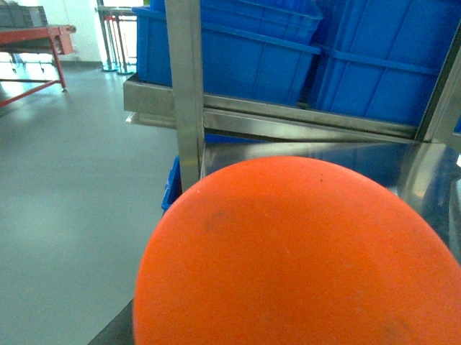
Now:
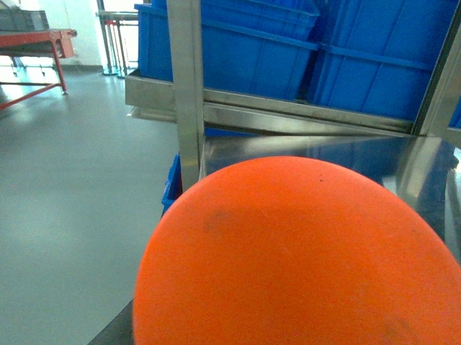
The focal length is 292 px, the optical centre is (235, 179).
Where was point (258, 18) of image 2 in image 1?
[260, 21]
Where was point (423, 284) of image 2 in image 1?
on the gripper
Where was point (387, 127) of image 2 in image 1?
[390, 133]
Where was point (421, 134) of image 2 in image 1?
[425, 140]
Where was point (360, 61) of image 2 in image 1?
[364, 66]
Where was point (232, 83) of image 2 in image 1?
[232, 87]
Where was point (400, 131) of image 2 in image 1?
[404, 137]
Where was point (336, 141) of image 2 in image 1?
[339, 148]
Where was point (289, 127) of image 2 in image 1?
[291, 133]
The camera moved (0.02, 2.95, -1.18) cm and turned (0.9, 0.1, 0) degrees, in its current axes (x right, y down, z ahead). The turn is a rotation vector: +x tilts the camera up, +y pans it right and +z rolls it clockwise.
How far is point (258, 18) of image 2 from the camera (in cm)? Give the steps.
Match in image 1: (260, 21)
Lens distortion: small
Corrected for the turn = (260, 21) rotated by (-0.9, -0.1, 0) degrees = (259, 27)
Shift in y = 27 - 18 = 9 px, too small to triangulate
Depth by eye: about 72.7 cm
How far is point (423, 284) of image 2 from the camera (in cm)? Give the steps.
Match in image 1: it moves with the camera, so can't triangulate
Depth by eye: about 6.2 cm
